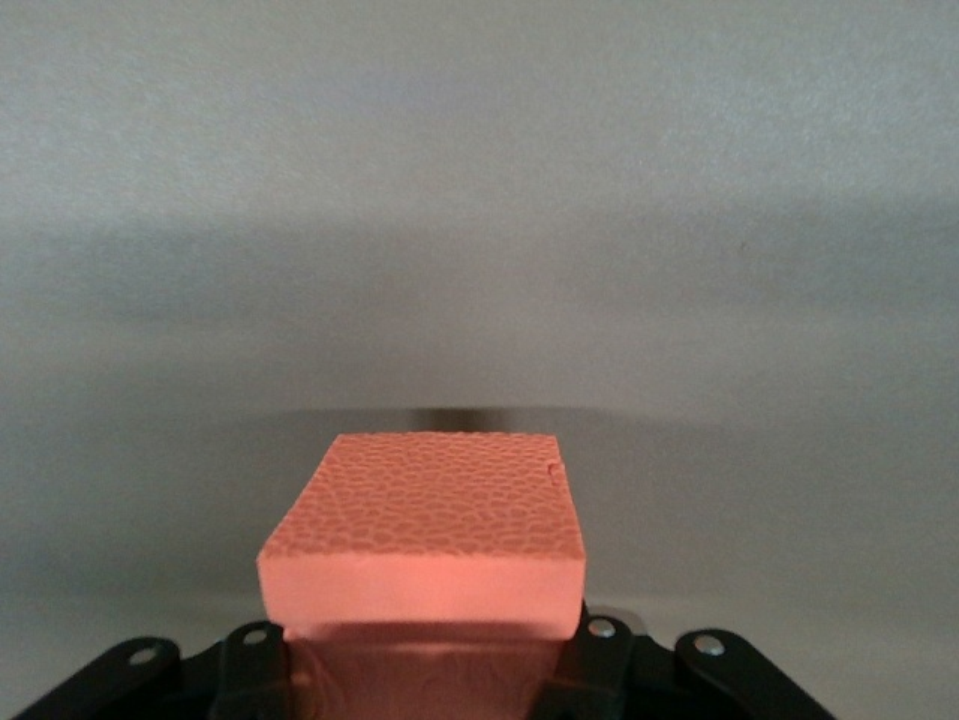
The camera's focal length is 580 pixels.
(1) Could a parallel gripper set to 80 millimetres close around the block at (427, 525)? Reply YES or NO.
Solution: YES
(2) Please tell me the depth of the block at (427, 525) as seen from the camera. Answer in a sentence.
Solution: The camera sees the block at (427, 525) at a depth of 116 millimetres.
